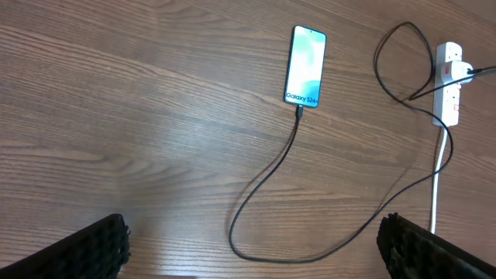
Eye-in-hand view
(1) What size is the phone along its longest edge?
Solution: 6.1 inches.
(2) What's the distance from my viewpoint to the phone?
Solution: 19.8 inches.
